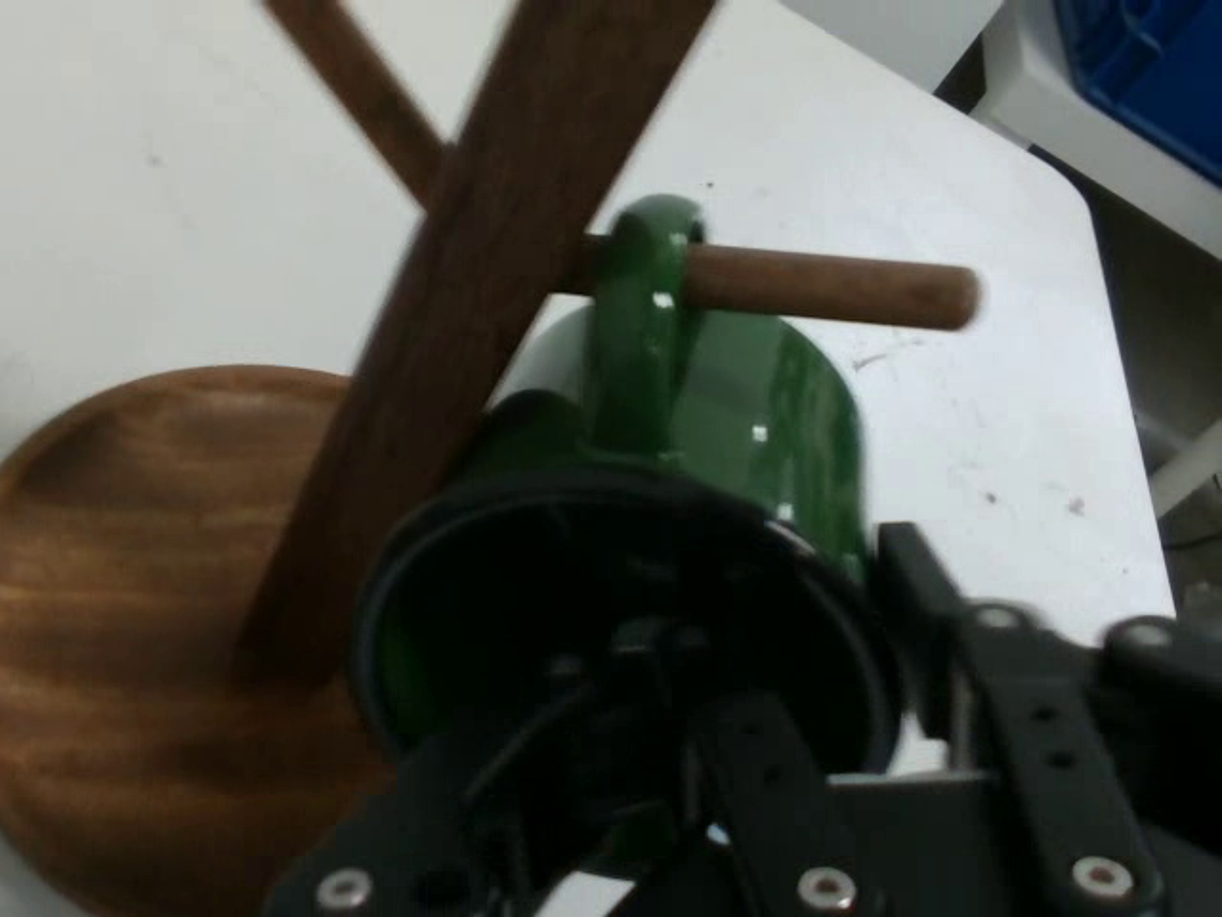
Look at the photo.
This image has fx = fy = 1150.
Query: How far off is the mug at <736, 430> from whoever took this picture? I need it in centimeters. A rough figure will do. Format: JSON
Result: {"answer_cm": 18}
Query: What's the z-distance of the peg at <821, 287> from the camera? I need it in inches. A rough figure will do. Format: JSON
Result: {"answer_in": 7}
